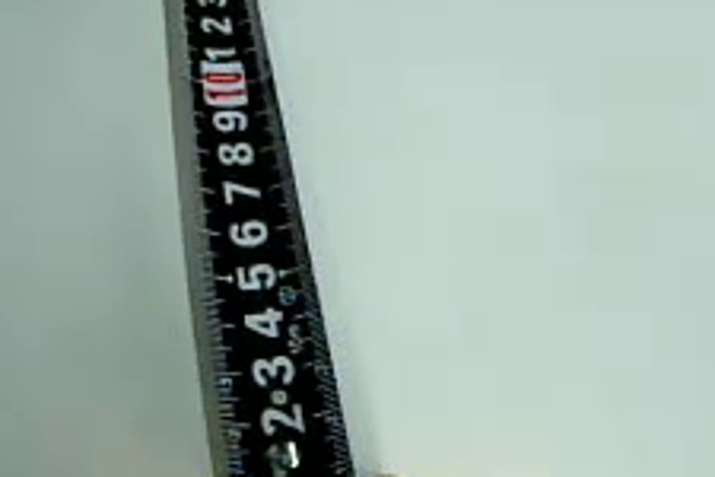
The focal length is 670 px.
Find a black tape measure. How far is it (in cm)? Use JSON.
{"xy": [290, 475], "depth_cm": 11.4}
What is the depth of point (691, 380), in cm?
12.8
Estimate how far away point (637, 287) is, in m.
0.139
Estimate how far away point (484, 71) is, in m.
0.169
